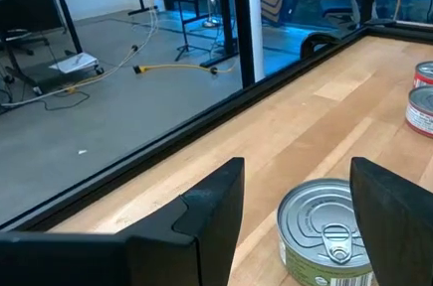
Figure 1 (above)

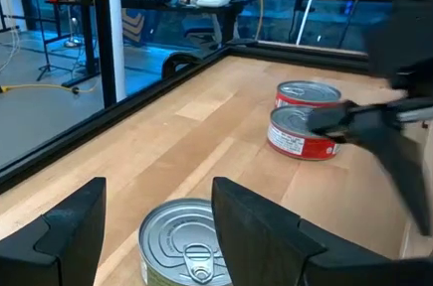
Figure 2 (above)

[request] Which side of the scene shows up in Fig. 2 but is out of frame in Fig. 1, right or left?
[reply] right
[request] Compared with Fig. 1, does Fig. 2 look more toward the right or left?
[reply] right
